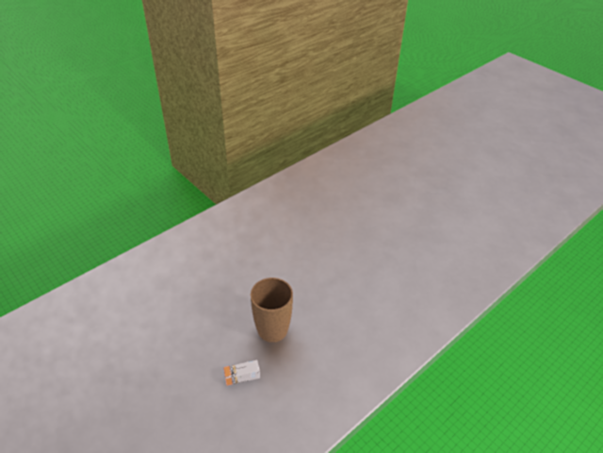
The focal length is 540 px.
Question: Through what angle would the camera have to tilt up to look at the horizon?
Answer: 44 degrees.

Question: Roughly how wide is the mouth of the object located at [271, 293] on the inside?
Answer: 63 mm.

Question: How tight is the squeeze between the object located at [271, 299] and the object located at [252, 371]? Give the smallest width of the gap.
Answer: 47 mm.

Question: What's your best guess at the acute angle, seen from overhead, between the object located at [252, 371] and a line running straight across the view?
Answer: 15 degrees.

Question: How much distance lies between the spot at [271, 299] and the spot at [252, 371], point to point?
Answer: 129 mm.

